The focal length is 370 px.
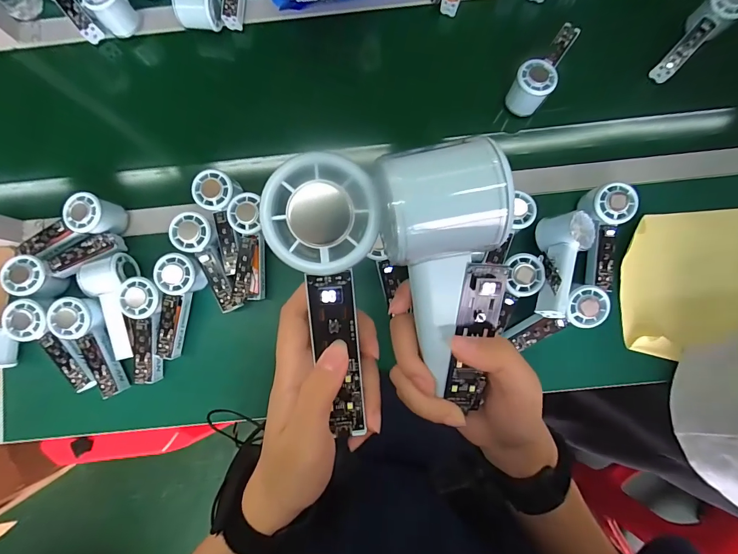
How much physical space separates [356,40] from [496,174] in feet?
2.10

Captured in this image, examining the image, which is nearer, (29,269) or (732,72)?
(29,269)

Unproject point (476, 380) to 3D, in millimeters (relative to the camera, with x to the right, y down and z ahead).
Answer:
(64, 62, 219)

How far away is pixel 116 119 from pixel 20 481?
1.00 metres

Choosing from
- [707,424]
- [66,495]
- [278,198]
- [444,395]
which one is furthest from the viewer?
[66,495]

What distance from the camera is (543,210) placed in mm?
574

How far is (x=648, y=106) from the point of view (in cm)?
84.5

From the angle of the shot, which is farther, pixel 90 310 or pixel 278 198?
pixel 90 310

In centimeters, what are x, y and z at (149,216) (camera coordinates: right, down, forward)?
(-35.0, -9.6, 59.0)

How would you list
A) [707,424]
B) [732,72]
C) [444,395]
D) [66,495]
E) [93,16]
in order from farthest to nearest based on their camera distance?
[66,495], [732,72], [93,16], [707,424], [444,395]

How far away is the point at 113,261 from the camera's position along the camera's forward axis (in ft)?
1.71

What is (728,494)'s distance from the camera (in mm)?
469

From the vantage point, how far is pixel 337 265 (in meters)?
0.18

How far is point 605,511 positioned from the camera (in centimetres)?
104.9

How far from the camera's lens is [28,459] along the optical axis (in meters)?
1.01

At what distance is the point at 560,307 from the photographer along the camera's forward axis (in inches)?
19.01

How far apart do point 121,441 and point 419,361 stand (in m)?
0.78

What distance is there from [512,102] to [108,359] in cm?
71.2

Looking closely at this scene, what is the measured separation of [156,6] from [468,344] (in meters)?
0.74

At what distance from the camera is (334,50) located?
2.272 ft

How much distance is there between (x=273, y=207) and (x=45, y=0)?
79.3 cm

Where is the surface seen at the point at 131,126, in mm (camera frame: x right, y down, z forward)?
(-560, -353, 869)
